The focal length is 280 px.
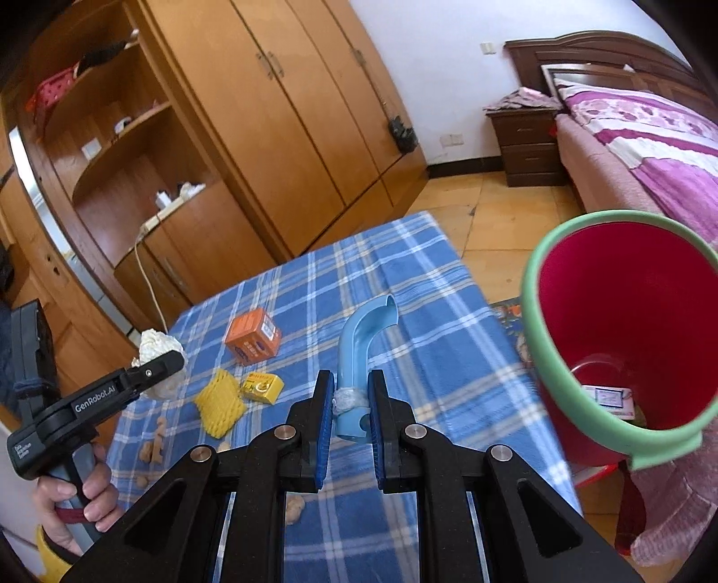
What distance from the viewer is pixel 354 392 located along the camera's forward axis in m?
0.106

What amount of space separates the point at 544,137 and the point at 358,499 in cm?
185.2

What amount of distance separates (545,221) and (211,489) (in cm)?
154.8

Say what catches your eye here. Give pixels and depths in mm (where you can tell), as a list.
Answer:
- yellow foam net [220, 403]
- small yellow carton [263, 386]: 254 mm
- orange box [253, 337]: 288 mm
- wardrobe [292, 134]: 927 mm

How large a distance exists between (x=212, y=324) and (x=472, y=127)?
2.077 meters

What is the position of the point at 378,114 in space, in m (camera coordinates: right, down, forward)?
(0.157, -1.176, 1.394)

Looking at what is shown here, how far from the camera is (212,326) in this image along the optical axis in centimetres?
43.6

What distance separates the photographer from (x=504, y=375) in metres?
0.176

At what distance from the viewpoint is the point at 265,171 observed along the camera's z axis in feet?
2.825

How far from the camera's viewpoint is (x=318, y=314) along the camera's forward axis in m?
0.334

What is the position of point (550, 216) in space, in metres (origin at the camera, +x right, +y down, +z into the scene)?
(1.032, -0.474, 1.120)

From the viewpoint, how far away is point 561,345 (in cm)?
29.4

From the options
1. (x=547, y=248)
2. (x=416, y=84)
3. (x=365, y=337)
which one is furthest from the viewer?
(x=416, y=84)

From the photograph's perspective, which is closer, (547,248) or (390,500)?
(390,500)

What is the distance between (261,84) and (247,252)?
26.79 inches

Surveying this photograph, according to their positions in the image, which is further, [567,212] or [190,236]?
[567,212]

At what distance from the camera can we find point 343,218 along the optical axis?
1208 mm

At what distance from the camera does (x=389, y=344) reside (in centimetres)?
25.1
